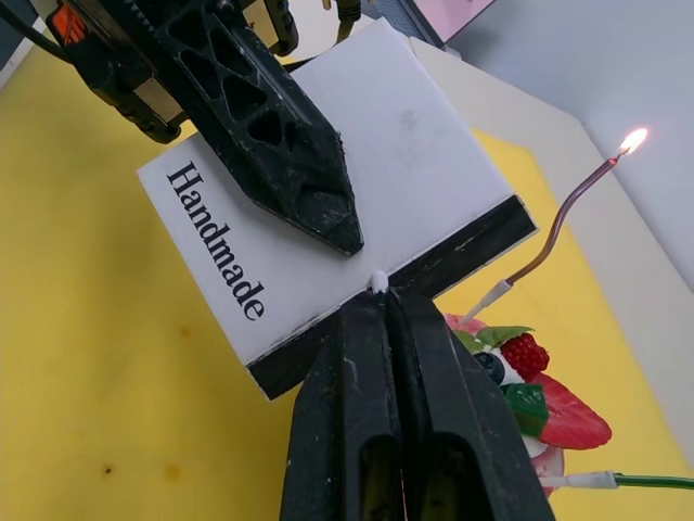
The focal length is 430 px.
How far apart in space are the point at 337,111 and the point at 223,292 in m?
0.06

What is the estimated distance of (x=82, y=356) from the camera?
17.0 centimetres

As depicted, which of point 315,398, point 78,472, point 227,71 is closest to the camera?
point 315,398

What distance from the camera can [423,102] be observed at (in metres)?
0.11

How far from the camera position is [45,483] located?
14.3cm

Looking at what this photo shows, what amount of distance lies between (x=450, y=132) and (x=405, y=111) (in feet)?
0.04

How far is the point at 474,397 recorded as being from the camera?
6.5 cm

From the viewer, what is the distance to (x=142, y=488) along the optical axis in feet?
0.51

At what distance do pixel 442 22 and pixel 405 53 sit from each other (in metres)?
1.01

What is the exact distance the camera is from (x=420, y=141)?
112 mm

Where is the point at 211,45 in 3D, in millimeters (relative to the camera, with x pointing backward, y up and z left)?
(-106, 54, 34)

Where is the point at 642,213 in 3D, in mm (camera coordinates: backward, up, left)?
(-643, 72, -466)

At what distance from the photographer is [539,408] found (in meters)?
0.15

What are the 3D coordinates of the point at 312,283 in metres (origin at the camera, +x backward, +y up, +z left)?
(-0.110, -0.006, 0.008)

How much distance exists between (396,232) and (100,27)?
96mm

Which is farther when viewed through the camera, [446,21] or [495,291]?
[446,21]

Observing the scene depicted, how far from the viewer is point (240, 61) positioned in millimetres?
108

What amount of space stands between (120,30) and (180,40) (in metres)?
0.02

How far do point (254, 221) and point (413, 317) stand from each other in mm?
55

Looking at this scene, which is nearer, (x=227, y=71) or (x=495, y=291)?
(x=227, y=71)

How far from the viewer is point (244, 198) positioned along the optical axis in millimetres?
115

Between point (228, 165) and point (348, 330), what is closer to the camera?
point (348, 330)

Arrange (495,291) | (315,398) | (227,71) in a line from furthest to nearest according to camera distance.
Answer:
(495,291) > (227,71) > (315,398)
